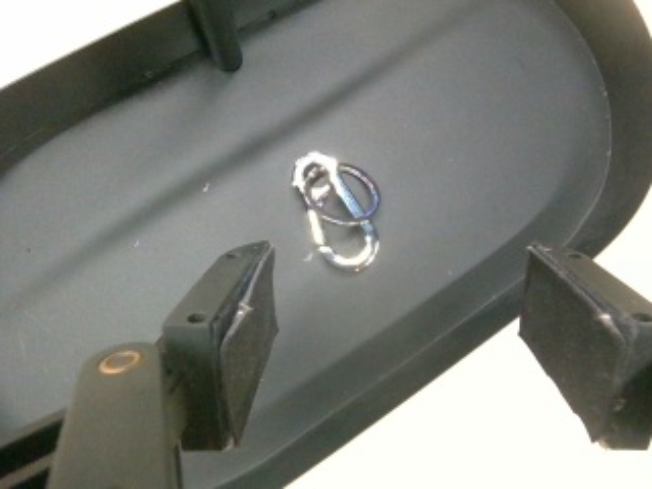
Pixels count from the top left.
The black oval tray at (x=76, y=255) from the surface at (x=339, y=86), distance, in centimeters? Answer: Somewhere around 12.0 centimeters.
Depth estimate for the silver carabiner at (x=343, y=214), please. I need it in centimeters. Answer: 17.8 centimeters from the camera.
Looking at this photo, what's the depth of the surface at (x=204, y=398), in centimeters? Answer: Roughly 7.2 centimeters.
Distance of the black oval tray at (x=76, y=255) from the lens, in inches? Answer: 6.6 inches.
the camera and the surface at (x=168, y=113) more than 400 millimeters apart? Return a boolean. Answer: false
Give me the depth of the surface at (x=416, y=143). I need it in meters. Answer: Looks like 0.184 meters.
